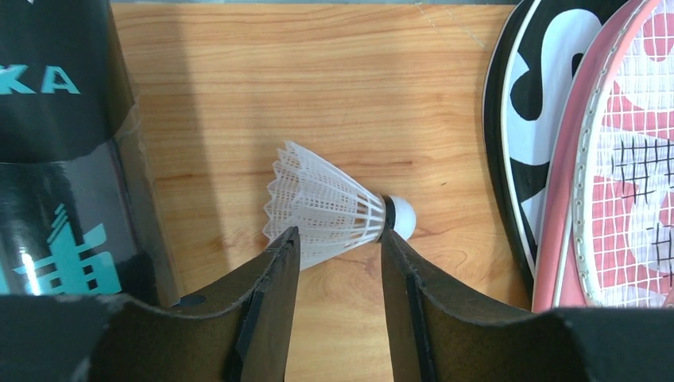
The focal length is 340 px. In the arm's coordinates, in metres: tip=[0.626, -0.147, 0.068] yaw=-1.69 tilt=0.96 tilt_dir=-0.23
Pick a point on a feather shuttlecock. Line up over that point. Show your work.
Feather shuttlecock: at (340, 215)
Where the gripper would land: (330, 231)
Gap right in the image ≈ 0.005 m
Gap up in the image ≈ 0.009 m
Image right, in the arm's axes = (cos(yaw), sin(yaw)) = (cos(-1.69), sin(-1.69)) = (-0.119, -0.993)
Image up, in the arm's axes = (-sin(yaw), cos(yaw)) = (0.993, -0.119)
Move = gap right · image right + gap up · image up = 0.005 · (-0.119, -0.993) + 0.009 · (0.993, -0.119) = (0.008, -0.006) m
Goal = tip + move = (0.626, -0.147) + (0.008, -0.006) = (0.634, -0.153) m
Length of the move = √(0.008² + (-0.006)²) = 0.010 m
Lined up already (within 0.02 m)? 0.010 < 0.02, so yes
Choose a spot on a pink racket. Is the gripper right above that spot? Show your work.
Pink racket: at (607, 246)
Where the gripper would land: (330, 231)
Gap right in the image ≈ 0.148 m
Gap up in the image ≈ -0.006 m
Image right, in the arm's axes = (cos(yaw), sin(yaw)) = (cos(-1.69), sin(-1.69)) = (-0.119, -0.993)
Image up, in the arm's axes = (-sin(yaw), cos(yaw)) = (0.993, -0.119)
Move = gap right · image right + gap up · image up = 0.148 · (-0.119, -0.993) + (-0.006) · (0.993, -0.119) = (-0.024, -0.146) m
Goal = tip + move = (0.626, -0.147) + (-0.024, -0.146) = (0.602, -0.293) m
Length of the move = √((-0.024)² + (-0.146)²) = 0.148 m
Lined up (within 0.02 m)? 0.148 ≥ 0.02, so no
